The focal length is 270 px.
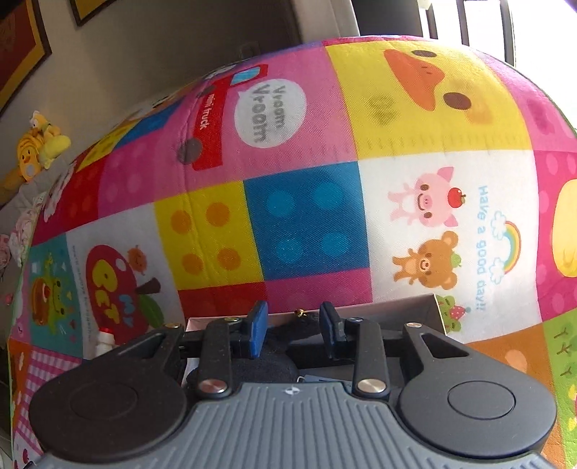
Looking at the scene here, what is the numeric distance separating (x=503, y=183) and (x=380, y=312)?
0.583 ft

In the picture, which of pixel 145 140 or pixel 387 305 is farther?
pixel 145 140

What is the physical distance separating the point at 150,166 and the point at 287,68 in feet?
0.603

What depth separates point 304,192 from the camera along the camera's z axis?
22.8 centimetres

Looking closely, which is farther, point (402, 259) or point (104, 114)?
point (104, 114)

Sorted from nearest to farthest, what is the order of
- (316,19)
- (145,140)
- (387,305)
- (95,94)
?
(387,305)
(145,140)
(316,19)
(95,94)

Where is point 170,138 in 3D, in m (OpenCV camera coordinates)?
(-0.133, -0.113, 0.253)

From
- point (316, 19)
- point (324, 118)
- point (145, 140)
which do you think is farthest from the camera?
point (316, 19)

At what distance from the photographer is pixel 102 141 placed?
34.5 centimetres

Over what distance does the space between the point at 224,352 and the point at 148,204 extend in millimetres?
236

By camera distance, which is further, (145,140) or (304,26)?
(304,26)

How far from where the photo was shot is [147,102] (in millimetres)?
840

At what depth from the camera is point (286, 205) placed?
0.233 metres

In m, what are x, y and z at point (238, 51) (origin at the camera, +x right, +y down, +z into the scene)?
(-0.202, -0.710, 0.800)

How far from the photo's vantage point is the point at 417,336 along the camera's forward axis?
79 mm

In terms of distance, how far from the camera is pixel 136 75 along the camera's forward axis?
0.797m

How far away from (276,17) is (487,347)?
107.3 cm

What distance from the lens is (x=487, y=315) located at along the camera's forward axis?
21.8cm

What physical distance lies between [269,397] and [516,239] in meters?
0.281

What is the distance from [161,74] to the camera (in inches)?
32.07

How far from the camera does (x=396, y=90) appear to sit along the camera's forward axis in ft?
0.695

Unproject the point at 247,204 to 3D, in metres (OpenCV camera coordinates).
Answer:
(-0.041, -0.034, 0.237)

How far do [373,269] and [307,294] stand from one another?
6.6cm
